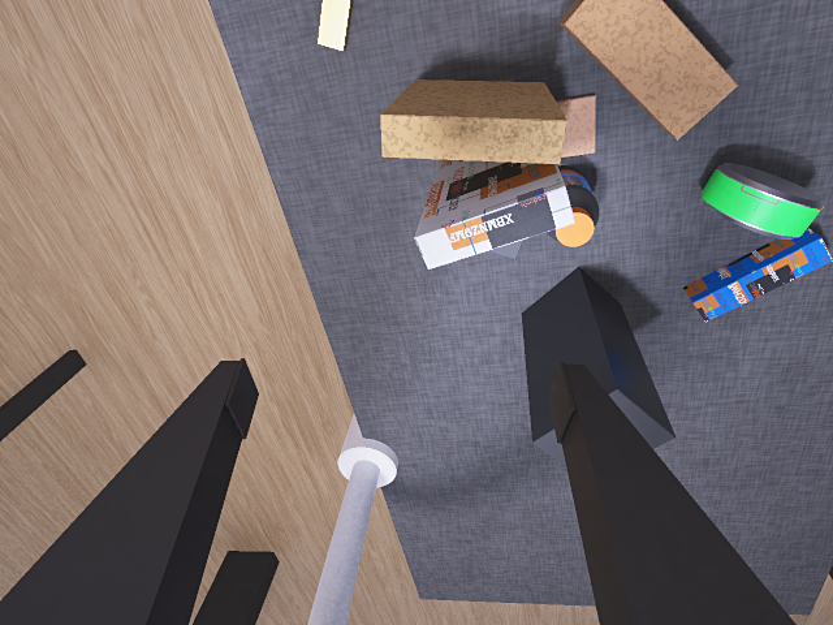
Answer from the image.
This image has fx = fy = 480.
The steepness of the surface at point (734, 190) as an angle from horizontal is 58°.
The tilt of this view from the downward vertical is 34°.
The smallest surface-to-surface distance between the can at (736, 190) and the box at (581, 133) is 100 millimeters.
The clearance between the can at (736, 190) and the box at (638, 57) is 49 millimeters.
